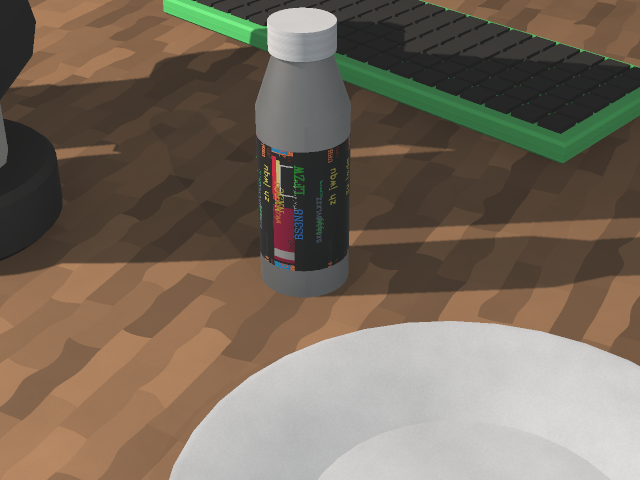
the bottle at (303, 156) depth from viewpoint: 480 mm.
camera-nearest of pixel (346, 25) and pixel (279, 94): Pixel (279, 94).
est. distance the bottle at (303, 156) to the keyboard at (457, 68): 258 mm.
nearest to cam (the keyboard at (457, 68)|pixel (605, 259)): Pixel (605, 259).
more remote of pixel (361, 228) and pixel (472, 105): Pixel (472, 105).
